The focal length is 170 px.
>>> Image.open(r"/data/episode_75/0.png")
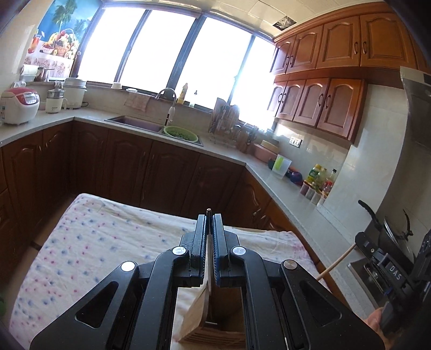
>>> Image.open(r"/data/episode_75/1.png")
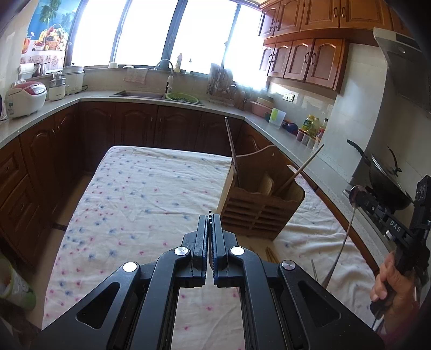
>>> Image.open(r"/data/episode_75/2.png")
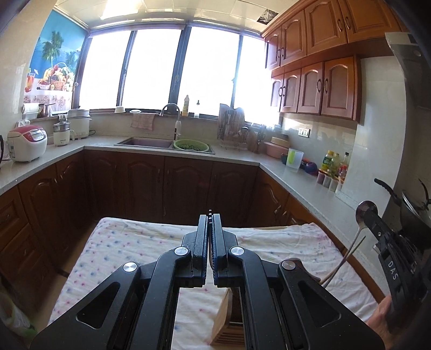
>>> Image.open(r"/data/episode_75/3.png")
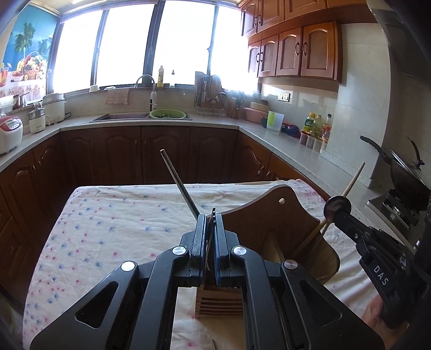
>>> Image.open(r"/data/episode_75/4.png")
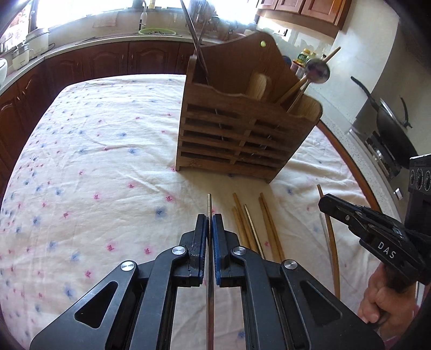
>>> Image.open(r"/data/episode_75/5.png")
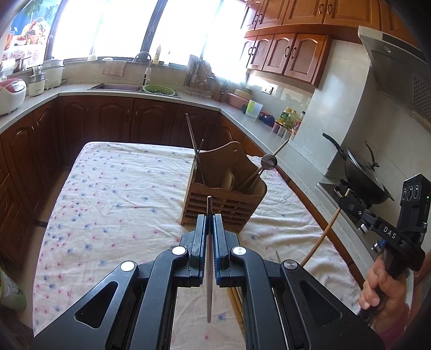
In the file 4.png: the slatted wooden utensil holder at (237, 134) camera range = 17.1 cm
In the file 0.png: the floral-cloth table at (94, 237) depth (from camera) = 29.9 cm
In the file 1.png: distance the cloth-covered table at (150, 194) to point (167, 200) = 4.5 cm
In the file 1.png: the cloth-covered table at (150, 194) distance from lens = 38.0 cm
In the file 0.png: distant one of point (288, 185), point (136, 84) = point (136, 84)
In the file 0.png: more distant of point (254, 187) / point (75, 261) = point (254, 187)
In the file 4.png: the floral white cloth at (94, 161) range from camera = 18.9 cm
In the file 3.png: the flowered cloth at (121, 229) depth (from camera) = 29.7 cm
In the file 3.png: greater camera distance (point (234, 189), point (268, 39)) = point (268, 39)
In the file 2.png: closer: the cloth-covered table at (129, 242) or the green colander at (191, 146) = the cloth-covered table
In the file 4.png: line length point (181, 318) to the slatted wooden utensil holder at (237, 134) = 19.4 cm
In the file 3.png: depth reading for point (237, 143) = 123.5 cm
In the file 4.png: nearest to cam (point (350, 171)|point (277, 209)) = point (277, 209)
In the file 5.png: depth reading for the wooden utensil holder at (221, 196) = 30.9 cm
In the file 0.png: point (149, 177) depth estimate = 122.6 cm
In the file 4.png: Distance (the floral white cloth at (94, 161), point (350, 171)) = 59.6 cm
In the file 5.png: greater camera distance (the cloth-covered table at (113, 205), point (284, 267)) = the cloth-covered table at (113, 205)
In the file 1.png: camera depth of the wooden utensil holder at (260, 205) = 28.7 cm
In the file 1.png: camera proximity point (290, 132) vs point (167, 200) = point (167, 200)
